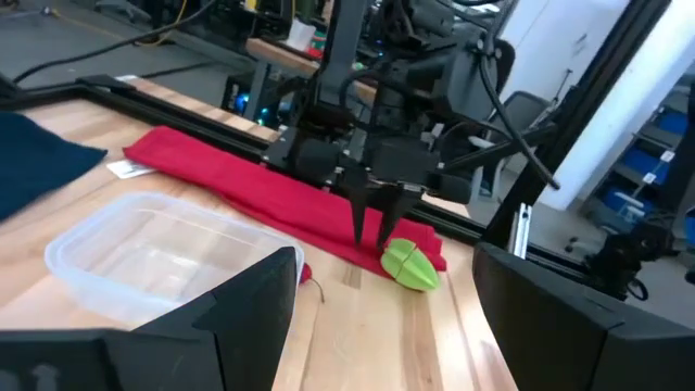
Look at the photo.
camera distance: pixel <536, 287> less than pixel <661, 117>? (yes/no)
Yes

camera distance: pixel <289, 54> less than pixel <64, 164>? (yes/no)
No

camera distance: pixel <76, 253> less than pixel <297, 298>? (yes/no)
Yes

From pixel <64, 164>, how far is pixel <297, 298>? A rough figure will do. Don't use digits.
Three hundred two millimetres

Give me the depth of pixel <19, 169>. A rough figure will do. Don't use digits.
Three hundred forty-nine millimetres

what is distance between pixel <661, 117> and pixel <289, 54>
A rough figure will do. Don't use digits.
Four thousand eight hundred eighty millimetres

